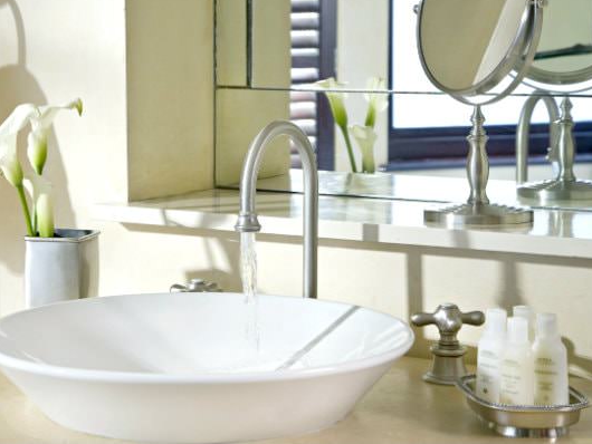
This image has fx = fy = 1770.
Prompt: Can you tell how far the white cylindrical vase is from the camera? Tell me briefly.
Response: 2.11 metres.

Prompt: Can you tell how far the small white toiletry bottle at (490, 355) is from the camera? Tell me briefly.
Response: 1.80 metres.

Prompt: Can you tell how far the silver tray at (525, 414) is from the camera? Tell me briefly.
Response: 1.75 metres.

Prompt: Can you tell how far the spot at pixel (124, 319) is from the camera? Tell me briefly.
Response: 1.97 metres.

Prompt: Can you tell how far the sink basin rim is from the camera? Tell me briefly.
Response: 1.68 metres.

